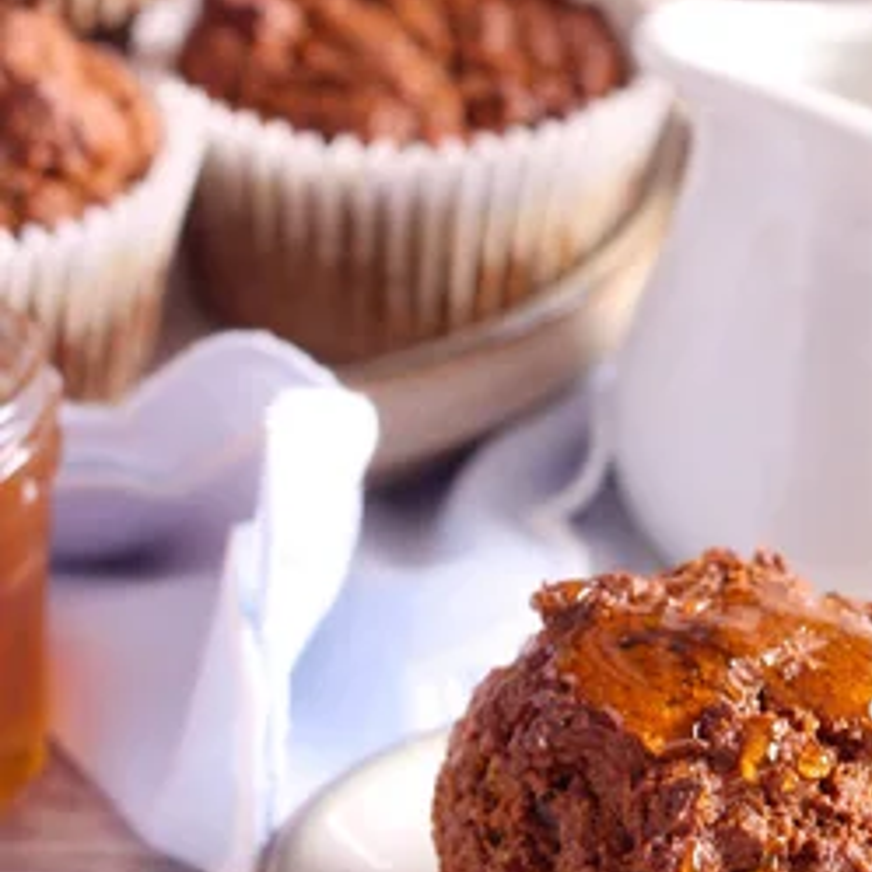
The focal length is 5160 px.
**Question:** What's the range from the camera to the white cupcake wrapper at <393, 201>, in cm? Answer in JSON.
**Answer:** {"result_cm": 77.3}

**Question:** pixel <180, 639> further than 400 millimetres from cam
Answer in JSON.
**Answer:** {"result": true}

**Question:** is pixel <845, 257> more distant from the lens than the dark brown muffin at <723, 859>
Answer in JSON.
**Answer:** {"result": true}

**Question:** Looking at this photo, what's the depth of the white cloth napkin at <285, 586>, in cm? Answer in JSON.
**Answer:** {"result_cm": 68.6}

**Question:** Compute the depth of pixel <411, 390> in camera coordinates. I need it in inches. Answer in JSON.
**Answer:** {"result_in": 29.6}

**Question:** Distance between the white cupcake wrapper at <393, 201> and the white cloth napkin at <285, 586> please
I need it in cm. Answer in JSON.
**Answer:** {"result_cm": 10.4}

